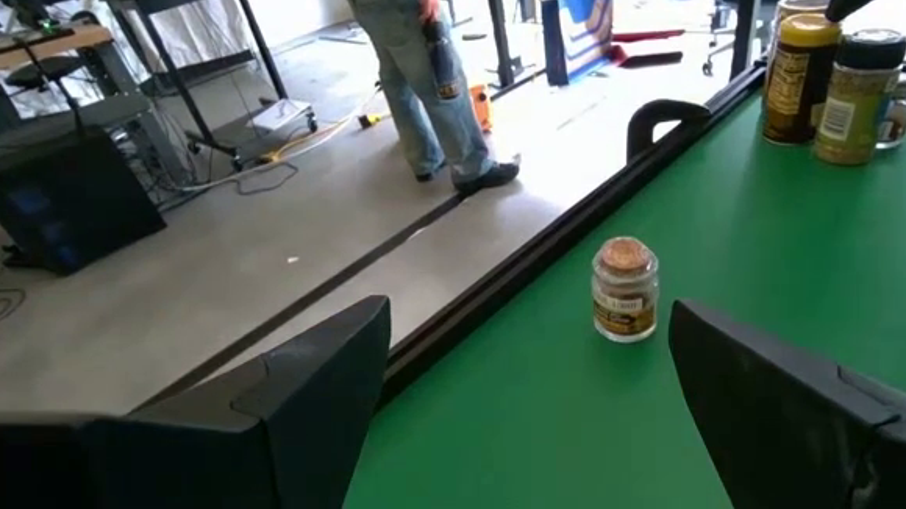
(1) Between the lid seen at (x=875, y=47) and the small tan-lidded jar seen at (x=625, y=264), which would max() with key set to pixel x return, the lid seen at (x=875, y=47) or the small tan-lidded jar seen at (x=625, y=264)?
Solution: the lid
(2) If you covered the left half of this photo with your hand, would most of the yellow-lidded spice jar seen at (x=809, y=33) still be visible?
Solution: yes
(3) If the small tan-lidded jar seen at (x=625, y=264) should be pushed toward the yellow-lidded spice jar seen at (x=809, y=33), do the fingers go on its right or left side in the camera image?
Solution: left
